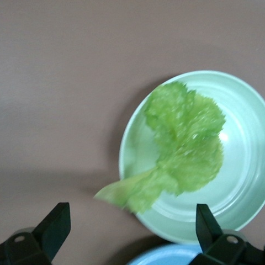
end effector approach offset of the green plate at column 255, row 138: 4.3 in
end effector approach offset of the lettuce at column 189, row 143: 3.3 in
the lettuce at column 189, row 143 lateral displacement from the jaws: 2.3 in right
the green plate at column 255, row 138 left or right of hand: right
